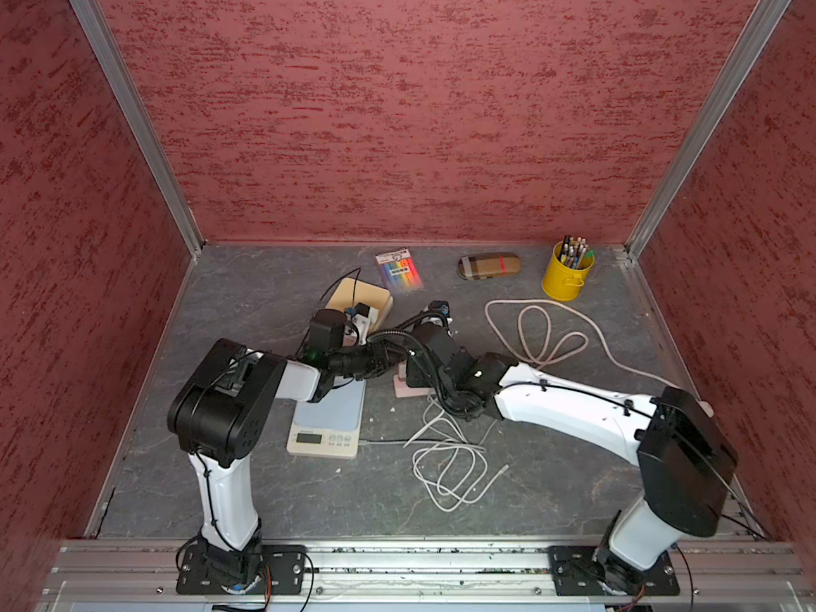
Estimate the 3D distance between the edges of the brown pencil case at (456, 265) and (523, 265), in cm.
17.2
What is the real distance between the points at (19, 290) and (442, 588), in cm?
80.0
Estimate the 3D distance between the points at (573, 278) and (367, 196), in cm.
52.6
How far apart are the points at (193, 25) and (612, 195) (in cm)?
99.2
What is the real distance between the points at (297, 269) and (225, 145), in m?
0.338
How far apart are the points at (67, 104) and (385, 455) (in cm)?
84.3
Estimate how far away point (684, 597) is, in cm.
73.5
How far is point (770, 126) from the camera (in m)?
0.829
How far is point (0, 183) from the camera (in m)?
0.649
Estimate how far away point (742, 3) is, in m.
0.816
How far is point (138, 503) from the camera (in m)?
0.828
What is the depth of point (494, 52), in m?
0.870
